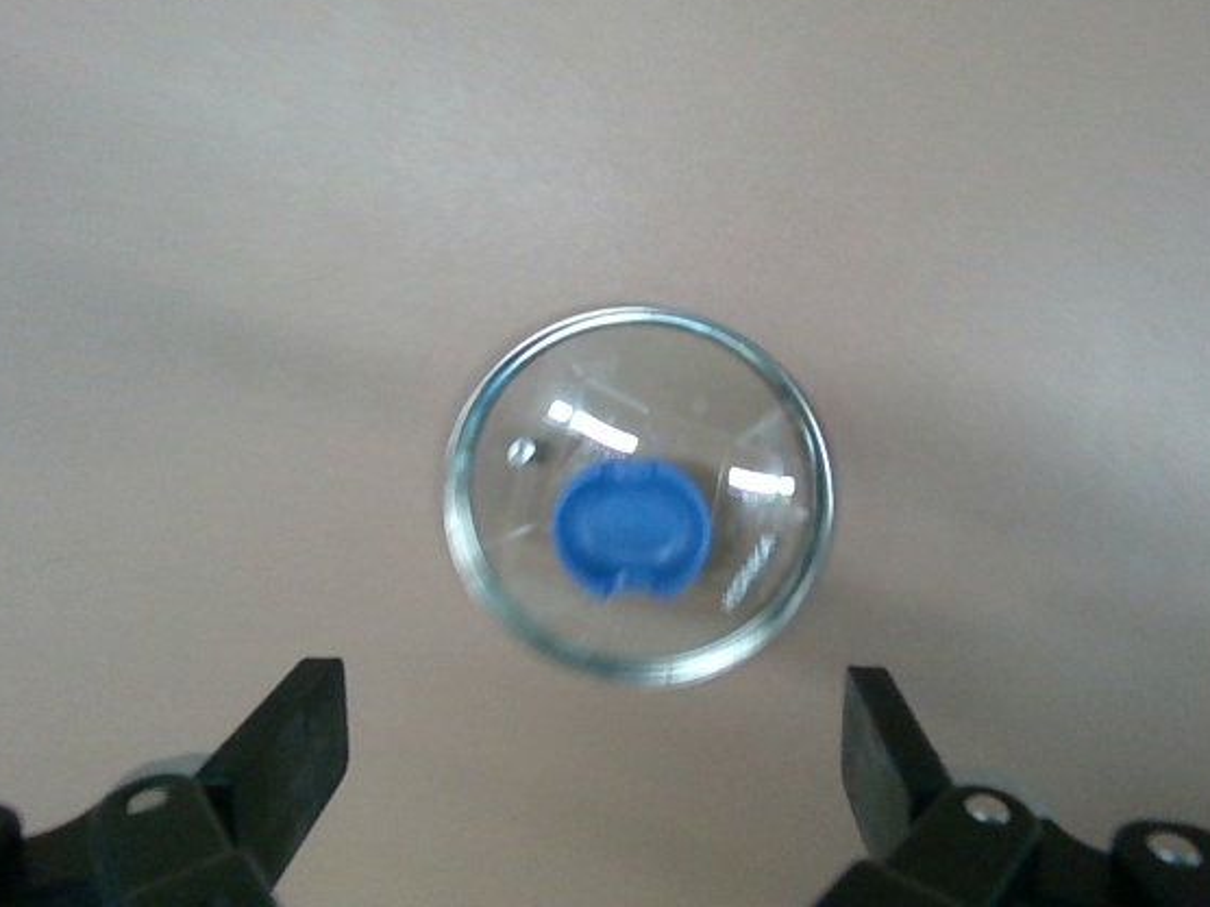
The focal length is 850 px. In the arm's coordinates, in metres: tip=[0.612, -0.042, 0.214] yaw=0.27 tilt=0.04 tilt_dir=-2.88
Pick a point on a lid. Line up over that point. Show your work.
Lid: at (638, 503)
Spot straight below the gripper: (640, 519)
Gap right in the image ~ -0.001 m
Gap up in the image ~ 0.007 m
Image right, in the arm's axes = (cos(yaw), sin(yaw)) = (cos(0.27), sin(0.27)) = (0.964, 0.267)
Image up, in the arm's axes = (-sin(yaw), cos(yaw)) = (-0.267, 0.964)
Move = gap right * image right + gap up * image up = -0.001 * (0.964, 0.267) + 0.007 * (-0.267, 0.964) = (-0.003, 0.006) m
Goal = tip + move = (0.612, -0.042) + (-0.003, 0.006) = (0.609, -0.036) m
Distance to move = sqrt((-0.003)**2 + 0.006**2) = 0.007 m
Already lined up (within 0.02 m)? 0.007 < 0.02, so yes
